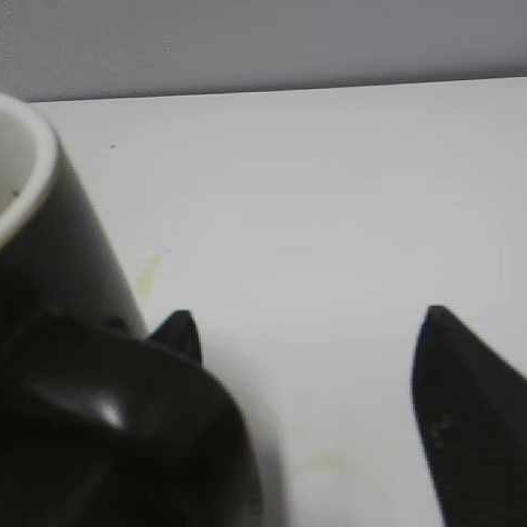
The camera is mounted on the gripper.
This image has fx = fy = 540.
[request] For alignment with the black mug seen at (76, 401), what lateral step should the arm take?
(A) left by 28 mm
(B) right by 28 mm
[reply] (A) left by 28 mm
